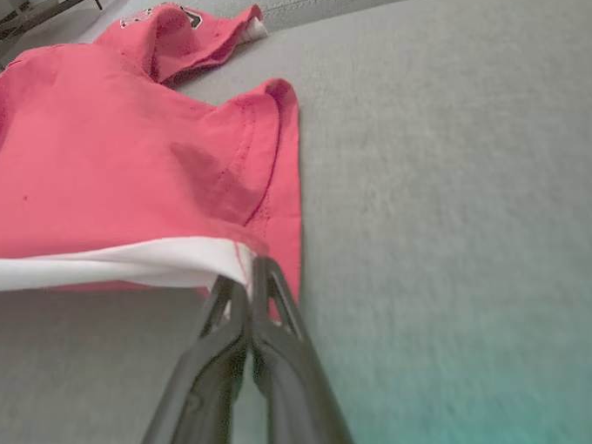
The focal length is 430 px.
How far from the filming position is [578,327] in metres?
0.106

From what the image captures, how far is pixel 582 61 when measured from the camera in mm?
177

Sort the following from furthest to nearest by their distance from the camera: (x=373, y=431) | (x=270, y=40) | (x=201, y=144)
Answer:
(x=270, y=40), (x=201, y=144), (x=373, y=431)

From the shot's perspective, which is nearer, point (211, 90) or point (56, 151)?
point (56, 151)

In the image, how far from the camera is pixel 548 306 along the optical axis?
0.111 metres

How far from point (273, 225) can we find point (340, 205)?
24 millimetres

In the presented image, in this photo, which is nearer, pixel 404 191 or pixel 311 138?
pixel 404 191

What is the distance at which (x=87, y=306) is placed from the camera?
0.487 ft

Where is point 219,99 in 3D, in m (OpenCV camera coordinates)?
(-0.042, -0.067, 0.236)

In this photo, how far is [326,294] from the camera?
128mm

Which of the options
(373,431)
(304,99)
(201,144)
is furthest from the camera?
(304,99)

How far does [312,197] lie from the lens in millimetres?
158

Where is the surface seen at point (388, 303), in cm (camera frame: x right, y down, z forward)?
(2.5, 2.3, 12.1)

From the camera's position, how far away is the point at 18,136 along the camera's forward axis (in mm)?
217

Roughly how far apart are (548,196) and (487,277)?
3.4cm

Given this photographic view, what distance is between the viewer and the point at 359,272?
0.428 ft

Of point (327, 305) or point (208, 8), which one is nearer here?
point (327, 305)

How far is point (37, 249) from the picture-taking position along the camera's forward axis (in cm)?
13.4

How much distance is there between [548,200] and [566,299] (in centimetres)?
3.4

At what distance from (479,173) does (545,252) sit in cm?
3.5

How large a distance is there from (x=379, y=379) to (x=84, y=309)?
10.5 centimetres

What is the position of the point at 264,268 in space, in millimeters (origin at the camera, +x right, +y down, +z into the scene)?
(-7, 11, 98)

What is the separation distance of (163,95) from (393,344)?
0.525 feet
